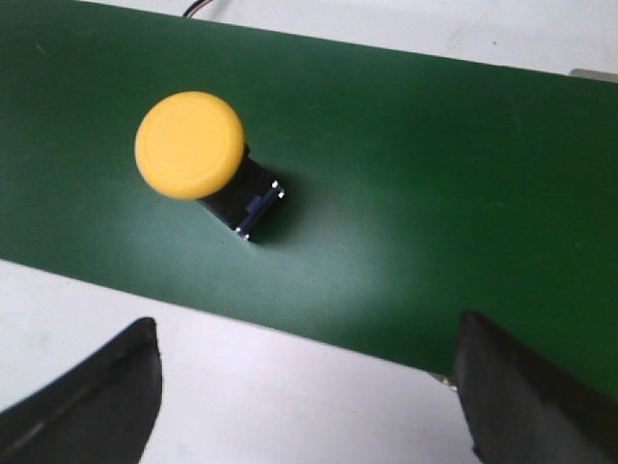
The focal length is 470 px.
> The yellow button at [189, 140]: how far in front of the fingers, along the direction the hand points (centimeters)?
5.5
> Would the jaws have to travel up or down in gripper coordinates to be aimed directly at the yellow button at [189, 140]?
up
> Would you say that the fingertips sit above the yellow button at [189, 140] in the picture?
no
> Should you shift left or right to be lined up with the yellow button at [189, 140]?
left
